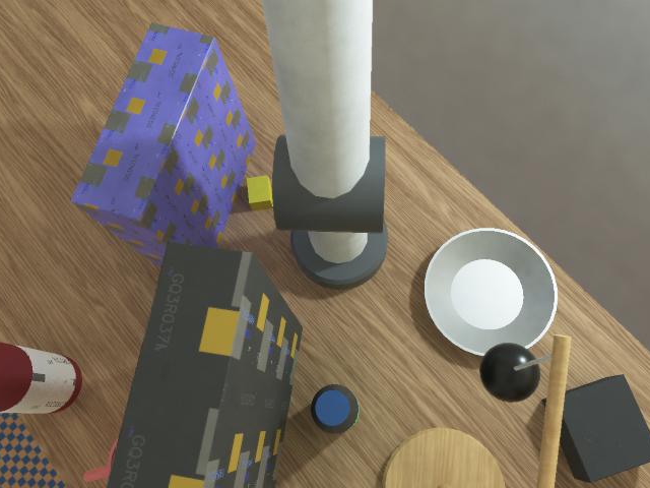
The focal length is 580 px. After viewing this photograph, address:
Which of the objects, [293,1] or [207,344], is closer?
[293,1]

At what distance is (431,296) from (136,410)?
14.82 inches

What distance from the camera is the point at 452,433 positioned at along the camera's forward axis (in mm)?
599

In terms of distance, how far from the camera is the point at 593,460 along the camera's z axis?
553 millimetres

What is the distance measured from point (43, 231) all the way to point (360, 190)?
17.60 inches

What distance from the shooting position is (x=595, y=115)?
33.39 inches

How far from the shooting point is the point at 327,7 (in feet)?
1.00

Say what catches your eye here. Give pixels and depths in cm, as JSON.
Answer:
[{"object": "box", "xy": [604, 430], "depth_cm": 56.0}, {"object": "bottle", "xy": [334, 409], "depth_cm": 50.6}]

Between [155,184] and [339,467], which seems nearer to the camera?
[155,184]

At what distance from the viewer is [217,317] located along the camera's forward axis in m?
0.35

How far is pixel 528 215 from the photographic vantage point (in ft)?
4.04

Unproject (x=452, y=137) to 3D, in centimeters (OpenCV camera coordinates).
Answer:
(28.2, -23.5, 127.1)

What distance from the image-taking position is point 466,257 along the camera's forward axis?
659 mm

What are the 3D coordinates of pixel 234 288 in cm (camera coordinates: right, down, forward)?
(-5.6, 2.7, 35.7)

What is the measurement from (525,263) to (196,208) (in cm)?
36.7

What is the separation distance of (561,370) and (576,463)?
1.203 ft

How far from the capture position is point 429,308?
63.0 centimetres

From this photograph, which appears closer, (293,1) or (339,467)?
(293,1)
